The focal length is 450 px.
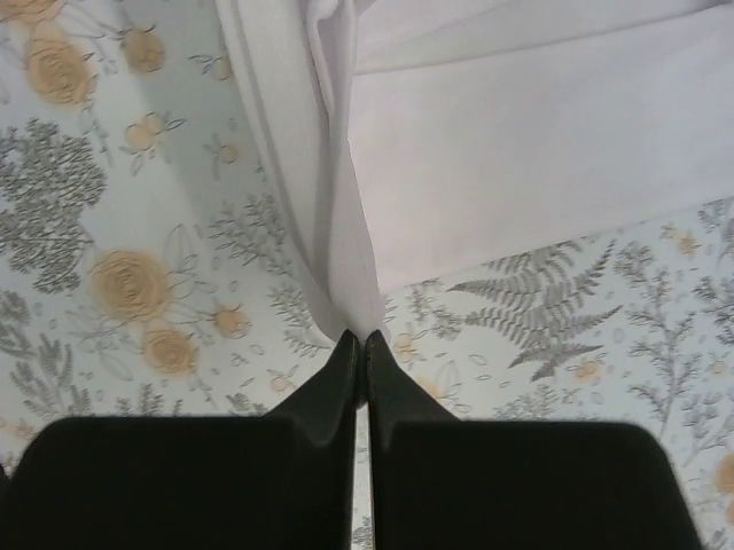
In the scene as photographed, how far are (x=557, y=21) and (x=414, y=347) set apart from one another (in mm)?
187

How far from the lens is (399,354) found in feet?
0.879

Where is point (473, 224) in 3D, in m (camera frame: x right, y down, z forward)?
(0.058, -0.031, 0.248)

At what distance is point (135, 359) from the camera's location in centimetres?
25.0

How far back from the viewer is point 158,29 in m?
0.203

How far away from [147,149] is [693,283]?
0.322 metres

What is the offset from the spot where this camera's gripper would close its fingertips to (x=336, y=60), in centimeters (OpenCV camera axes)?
(-1.2, -11.5, 4.6)

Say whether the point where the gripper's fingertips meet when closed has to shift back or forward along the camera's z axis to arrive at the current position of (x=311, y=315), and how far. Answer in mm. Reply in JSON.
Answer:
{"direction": "forward", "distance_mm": 105}

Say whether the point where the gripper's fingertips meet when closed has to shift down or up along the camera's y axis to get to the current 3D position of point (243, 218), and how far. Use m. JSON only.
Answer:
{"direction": "up", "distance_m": 0.051}

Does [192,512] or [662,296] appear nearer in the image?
[192,512]

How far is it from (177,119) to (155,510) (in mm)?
222

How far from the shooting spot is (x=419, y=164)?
0.772 ft

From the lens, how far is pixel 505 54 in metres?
0.224

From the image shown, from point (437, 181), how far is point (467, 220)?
0.091 feet

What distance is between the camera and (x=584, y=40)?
22.6 cm

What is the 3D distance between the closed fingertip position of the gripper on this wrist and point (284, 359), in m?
0.123

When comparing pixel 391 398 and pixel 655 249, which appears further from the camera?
pixel 655 249

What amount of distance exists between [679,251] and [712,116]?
7.7 cm

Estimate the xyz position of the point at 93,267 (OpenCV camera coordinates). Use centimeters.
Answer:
(-14.2, -0.7, 23.2)

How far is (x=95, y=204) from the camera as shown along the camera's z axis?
0.223m

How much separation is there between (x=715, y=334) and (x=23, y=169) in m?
0.409

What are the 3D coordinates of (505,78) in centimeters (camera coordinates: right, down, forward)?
(7.0, -10.2, 22.7)

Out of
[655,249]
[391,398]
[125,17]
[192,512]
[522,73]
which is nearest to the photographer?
[192,512]

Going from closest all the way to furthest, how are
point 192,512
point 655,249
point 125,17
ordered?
point 192,512 → point 125,17 → point 655,249

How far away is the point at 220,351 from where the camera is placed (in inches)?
10.01

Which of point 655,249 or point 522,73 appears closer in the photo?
point 522,73

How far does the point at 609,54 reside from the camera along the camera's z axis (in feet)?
0.752
